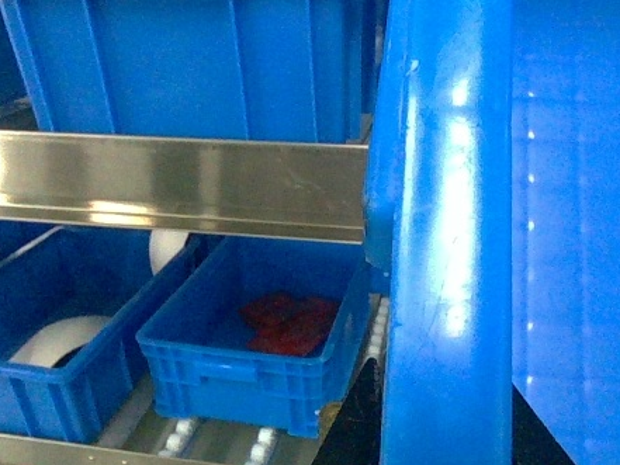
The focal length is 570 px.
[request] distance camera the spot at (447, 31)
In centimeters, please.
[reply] 8.3 cm.
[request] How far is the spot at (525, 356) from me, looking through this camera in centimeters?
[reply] 21.2 cm.
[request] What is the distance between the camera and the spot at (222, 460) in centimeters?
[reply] 99.0 cm.
